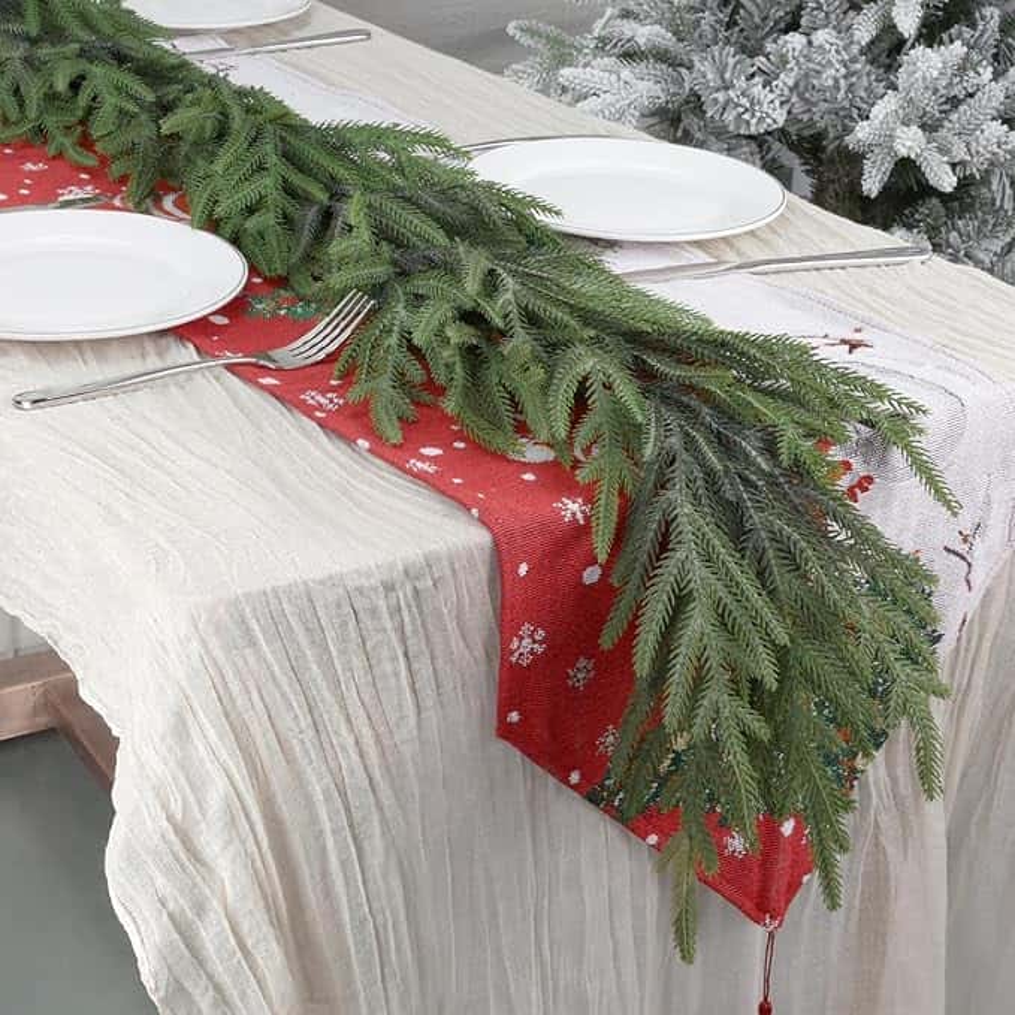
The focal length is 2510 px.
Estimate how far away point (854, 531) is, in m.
1.34
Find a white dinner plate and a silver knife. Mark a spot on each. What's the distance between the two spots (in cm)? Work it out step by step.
White dinner plate: at (637, 189), depth ~ 178.1 cm
Silver knife: at (781, 265), depth ~ 163.9 cm
Difference in the image plane ~ 11.0 cm
Depth difference = 178.1 - 163.9 = 14.2 cm
Distance = sqrt(difference in the image plane**2 + depth difference**2) = sqrt(11.0**2 + 14.2**2) = 18.0 cm
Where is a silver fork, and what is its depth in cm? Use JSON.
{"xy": [271, 361], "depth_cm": 147.9}
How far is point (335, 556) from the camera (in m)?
1.31
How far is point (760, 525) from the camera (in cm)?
132.0
